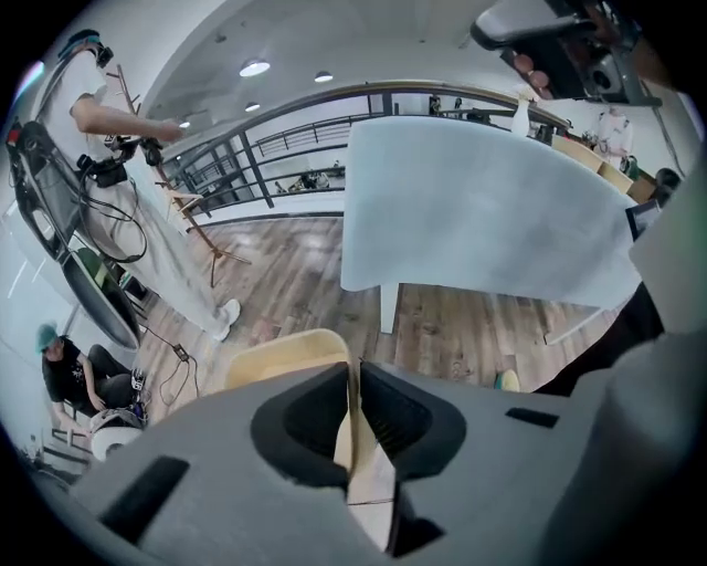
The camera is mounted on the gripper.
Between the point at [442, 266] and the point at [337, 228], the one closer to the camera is the point at [442, 266].
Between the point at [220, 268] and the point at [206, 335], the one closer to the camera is the point at [206, 335].
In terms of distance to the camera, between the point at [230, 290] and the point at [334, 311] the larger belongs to the point at [230, 290].
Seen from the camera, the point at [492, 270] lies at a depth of 0.270 metres.
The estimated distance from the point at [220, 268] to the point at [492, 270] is 1.765 metres.
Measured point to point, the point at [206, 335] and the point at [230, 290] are 0.362 metres apart.
